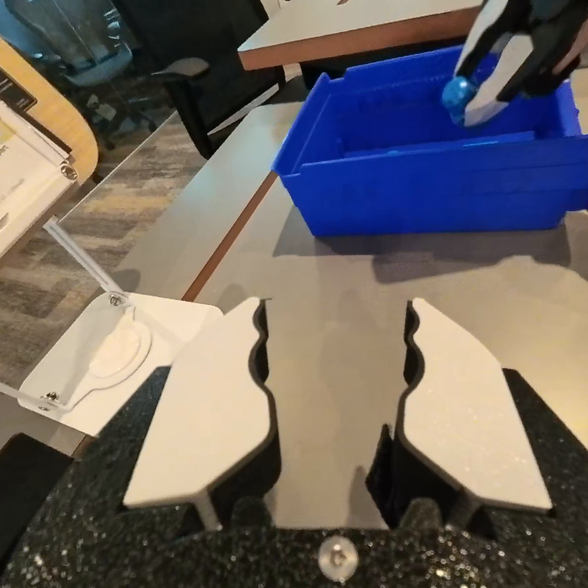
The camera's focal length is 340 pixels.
- Which is the far one, the surface at x=361, y=272 or the surface at x=439, y=504? Tell me briefly.
- I think the surface at x=361, y=272.
- How far is the surface at x=439, y=504 away from the surface at x=282, y=428? Tell me briefly.
- They're about 0.241 meters apart.
- Tell me the distance between the camera and the surface at x=231, y=92. Tell me briefly.
- About 1.307 meters.
- how far away is the surface at x=282, y=428 from the camera in this shot
Tell me briefly.
- Around 0.286 meters.
- Find the distance between the surface at x=476, y=395 and the camera. Tell me briefly.
- 0.076 meters, roughly.
- Does the surface at x=184, y=99 sit beyond the 0.44 meters mark from the camera? (Y/N)
- Y
- Find the real distance, not the image one, between the surface at x=231, y=92 and the surface at x=148, y=173. Tell me briefly.
- That's roughly 1.394 meters.
